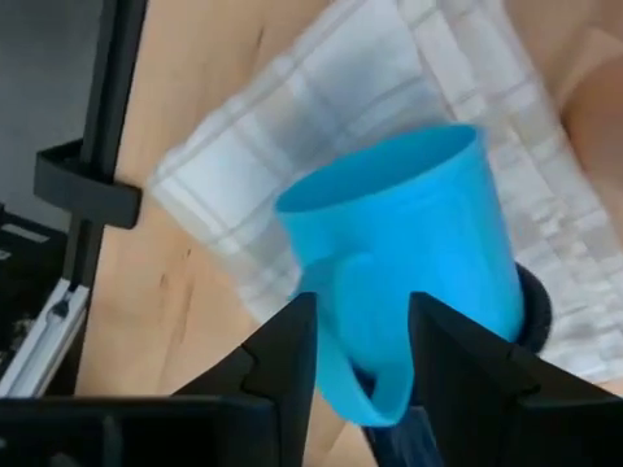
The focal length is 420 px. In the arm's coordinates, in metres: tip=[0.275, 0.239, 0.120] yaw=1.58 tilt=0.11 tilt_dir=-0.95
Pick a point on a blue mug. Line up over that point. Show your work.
Blue mug: pixel (391, 215)
Spot straight below the gripper: (369, 261)
Gap right in the image ≈ 0.006 m
Gap up in the image ≈ 0.015 m
Image right, in the arm's axes = (cos(yaw), sin(yaw)) = (cos(1.58), sin(1.58)) = (-0.009, 1.000)
Image up, in the arm's axes = (-sin(yaw), cos(yaw)) = (-1.000, -0.009)
Move = gap right · image right + gap up · image up = 0.006 · (-0.009, 1.000) + 0.015 · (-1.000, -0.009) = (-0.015, 0.006) m
New position = tip + move = (0.275, 0.239) + (-0.015, 0.006) = (0.260, 0.245) m
Length of the move = √((-0.015)² + 0.006²) = 0.016 m
Lined up before the move (within 0.02 m)? 0.016 < 0.02, so yes
